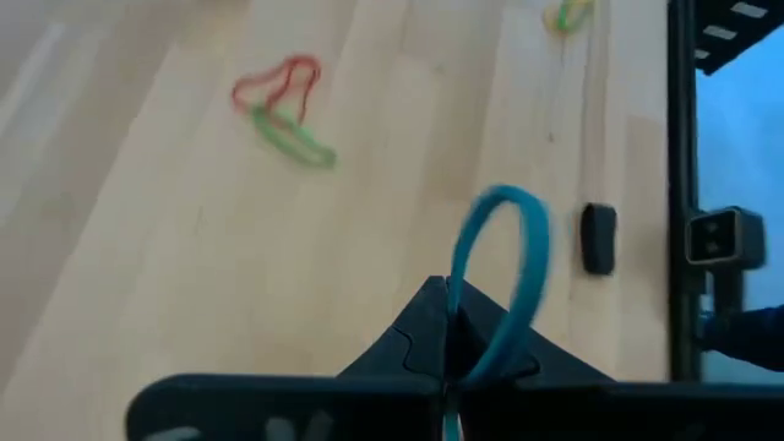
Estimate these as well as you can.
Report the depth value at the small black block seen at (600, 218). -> 335mm
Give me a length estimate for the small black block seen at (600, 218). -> 60mm
